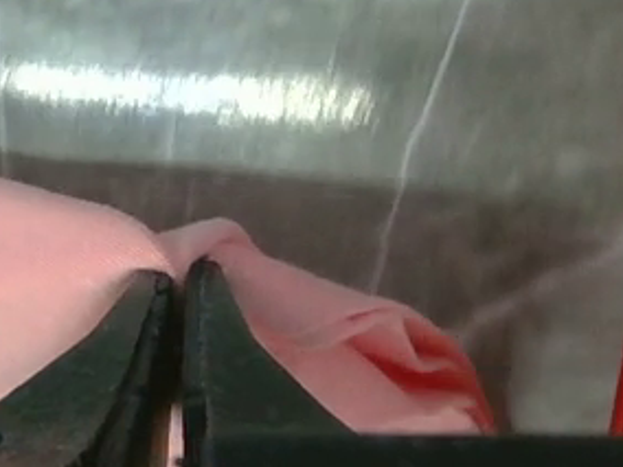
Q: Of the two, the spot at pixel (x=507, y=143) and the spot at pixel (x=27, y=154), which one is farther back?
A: Probably the spot at pixel (x=27, y=154).
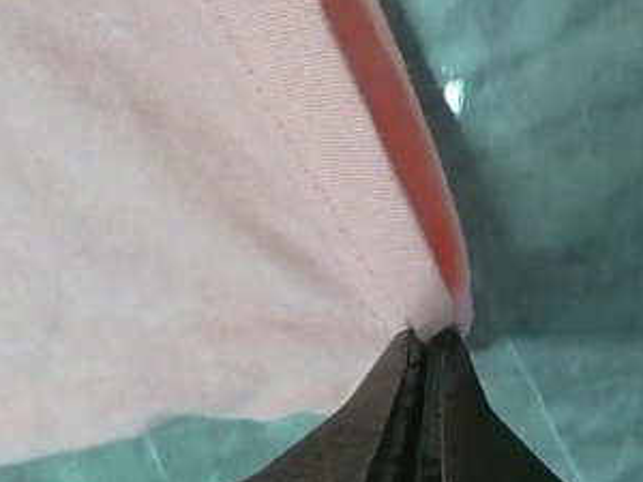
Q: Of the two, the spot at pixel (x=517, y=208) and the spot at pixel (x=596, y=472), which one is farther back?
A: Probably the spot at pixel (x=596, y=472).
